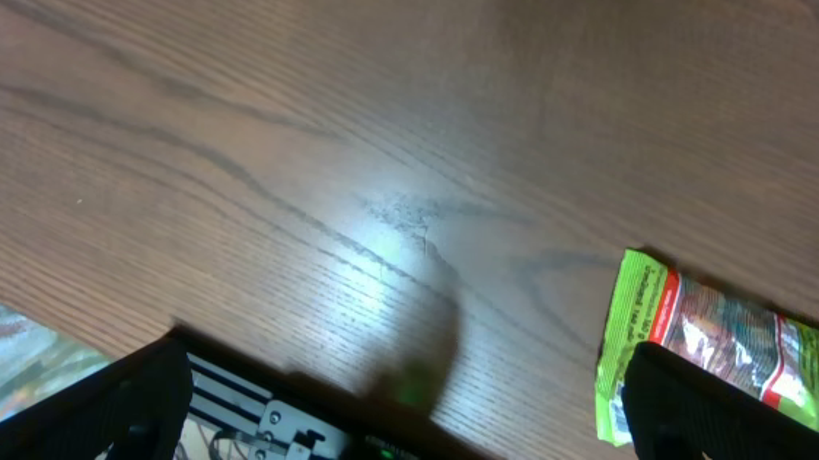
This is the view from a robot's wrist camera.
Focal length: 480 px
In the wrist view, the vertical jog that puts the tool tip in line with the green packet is 15 centimeters down.
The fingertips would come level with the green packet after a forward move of 15 centimeters.
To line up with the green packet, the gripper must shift right.
